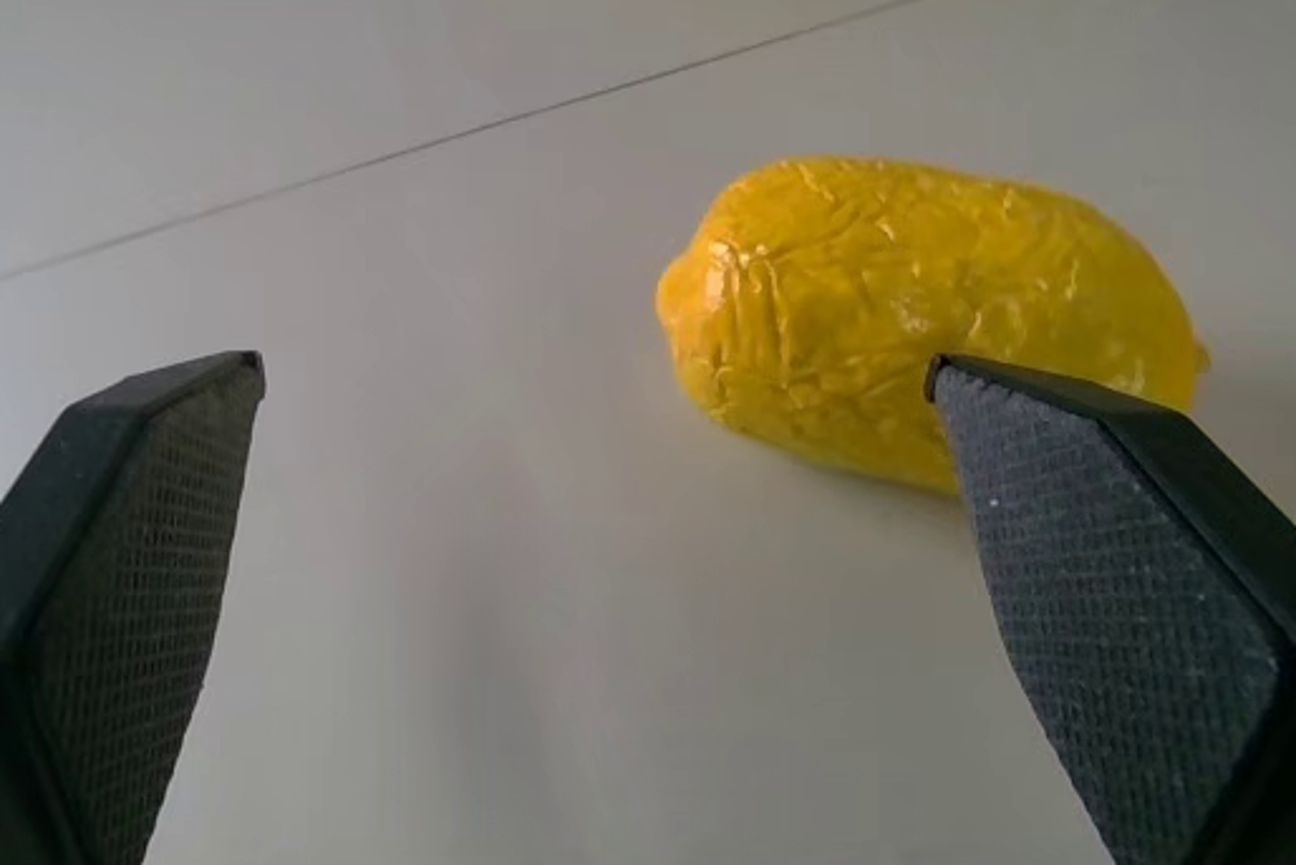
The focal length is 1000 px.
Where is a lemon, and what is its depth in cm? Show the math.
Pixel: (924, 321)
Edge pixels: (670, 269), (1197, 386)
Apparent size = sqrt((1197 - 670)^2 + (386 - 269)^2) = 540 px
Real size: about 7.9 cm
Depth = focal length * real size / apparent size = 1000 * 7.9 / 540 = 14.6 cm
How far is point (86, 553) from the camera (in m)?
0.064
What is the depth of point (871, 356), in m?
0.144
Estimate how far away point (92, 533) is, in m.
0.065
